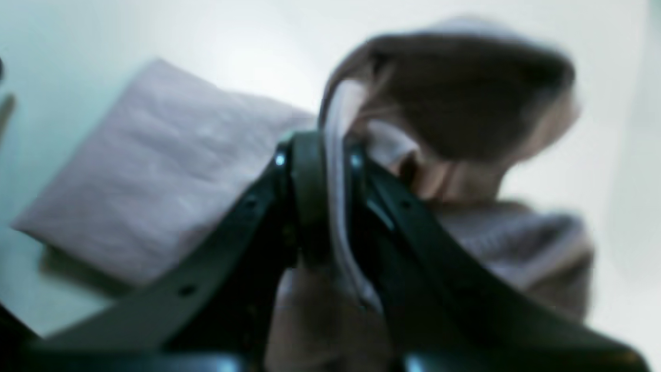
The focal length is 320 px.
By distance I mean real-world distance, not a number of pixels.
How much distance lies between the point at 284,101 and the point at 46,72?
0.21m

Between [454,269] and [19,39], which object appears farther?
[19,39]

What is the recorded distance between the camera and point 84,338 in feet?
0.15

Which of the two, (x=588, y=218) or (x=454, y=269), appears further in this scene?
(x=588, y=218)

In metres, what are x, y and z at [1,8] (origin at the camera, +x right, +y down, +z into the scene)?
(-0.297, -0.160, 0.282)

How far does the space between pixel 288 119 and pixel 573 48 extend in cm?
31.0

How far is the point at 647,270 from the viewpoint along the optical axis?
26.5 cm

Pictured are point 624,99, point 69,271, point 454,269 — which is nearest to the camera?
point 454,269

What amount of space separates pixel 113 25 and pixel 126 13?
16 millimetres

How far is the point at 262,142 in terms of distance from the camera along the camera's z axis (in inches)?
9.96

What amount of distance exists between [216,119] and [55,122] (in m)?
0.14

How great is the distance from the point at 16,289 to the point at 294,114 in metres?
0.24

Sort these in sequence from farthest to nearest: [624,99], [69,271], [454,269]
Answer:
[624,99] > [69,271] > [454,269]

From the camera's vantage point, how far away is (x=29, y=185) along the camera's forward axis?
0.25m

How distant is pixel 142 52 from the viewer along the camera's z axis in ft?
0.92

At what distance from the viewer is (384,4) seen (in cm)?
32.1

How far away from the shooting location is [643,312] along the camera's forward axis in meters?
0.25

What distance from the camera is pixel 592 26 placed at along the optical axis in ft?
1.13

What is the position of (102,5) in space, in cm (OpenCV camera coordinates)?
(-21.0, -16.7, 29.2)

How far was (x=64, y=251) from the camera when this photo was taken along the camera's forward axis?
0.718 feet

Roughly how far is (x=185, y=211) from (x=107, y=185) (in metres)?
0.06

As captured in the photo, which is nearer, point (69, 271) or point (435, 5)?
point (69, 271)

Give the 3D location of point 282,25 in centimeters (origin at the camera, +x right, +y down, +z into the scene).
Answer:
(-4.6, -15.2, 30.2)
